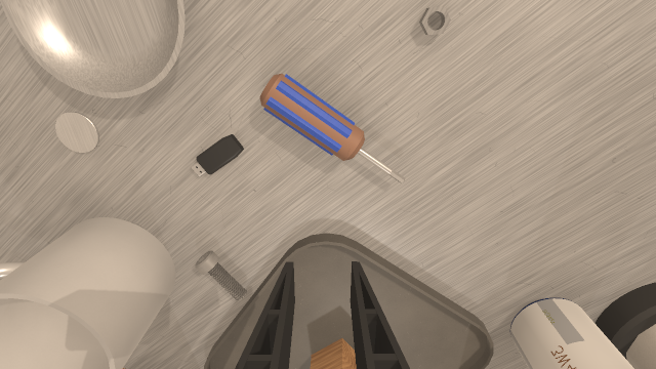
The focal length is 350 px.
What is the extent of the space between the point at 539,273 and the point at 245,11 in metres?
0.254

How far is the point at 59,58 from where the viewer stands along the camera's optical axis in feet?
0.616

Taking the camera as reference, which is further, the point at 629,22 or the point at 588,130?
the point at 588,130

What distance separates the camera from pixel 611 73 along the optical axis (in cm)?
19.4

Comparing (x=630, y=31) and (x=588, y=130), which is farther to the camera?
(x=588, y=130)

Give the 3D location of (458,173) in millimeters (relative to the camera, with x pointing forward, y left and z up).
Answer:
(220, -82, 7)

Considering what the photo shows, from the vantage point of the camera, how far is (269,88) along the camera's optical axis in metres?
0.183

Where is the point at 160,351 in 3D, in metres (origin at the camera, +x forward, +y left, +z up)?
(0.290, 0.138, -0.137)

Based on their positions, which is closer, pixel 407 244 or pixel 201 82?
pixel 201 82

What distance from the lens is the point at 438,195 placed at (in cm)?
22.6

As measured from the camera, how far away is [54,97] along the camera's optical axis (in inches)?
8.23

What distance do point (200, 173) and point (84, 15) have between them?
10.2cm

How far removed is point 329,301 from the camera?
10.23 inches

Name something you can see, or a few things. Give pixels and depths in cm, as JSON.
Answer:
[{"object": "tray", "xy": [327, 313], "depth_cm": 26.4}, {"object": "coin", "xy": [77, 131], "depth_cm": 21.5}, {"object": "bowl", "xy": [100, 41], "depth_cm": 19.2}, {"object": "plug", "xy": [217, 155], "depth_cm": 21.4}, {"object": "nut", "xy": [443, 24], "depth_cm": 18.2}, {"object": "mug", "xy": [89, 287], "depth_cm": 18.9}]

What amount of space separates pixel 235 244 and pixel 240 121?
0.288 ft

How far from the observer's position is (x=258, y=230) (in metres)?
0.241

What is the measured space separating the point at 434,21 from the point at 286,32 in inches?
3.10

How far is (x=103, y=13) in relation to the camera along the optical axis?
186 mm
